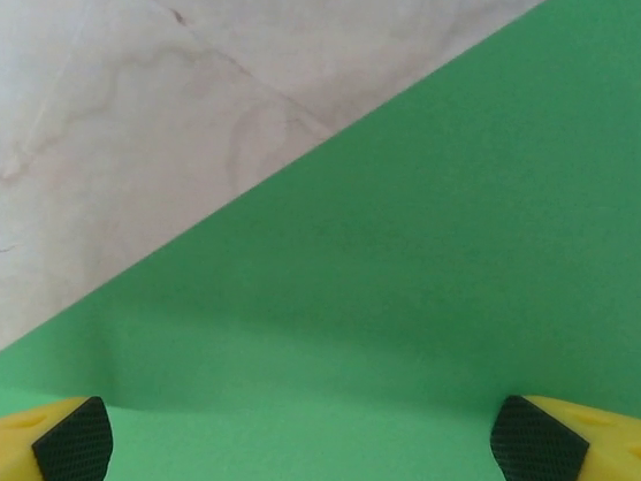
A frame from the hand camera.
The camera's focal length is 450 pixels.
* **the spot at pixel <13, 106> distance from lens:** 3.3 in
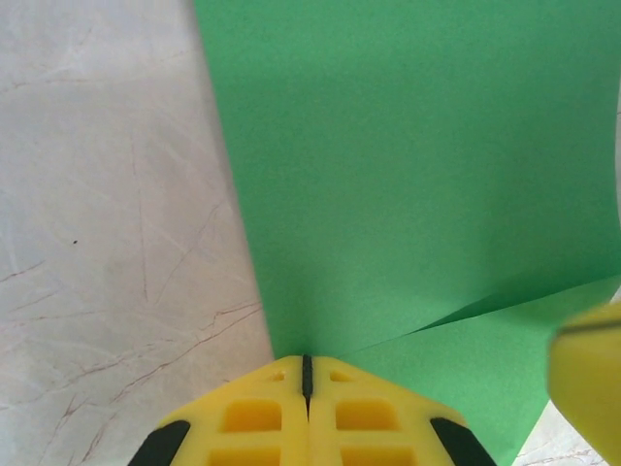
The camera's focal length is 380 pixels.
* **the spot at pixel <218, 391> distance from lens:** 2.9 in
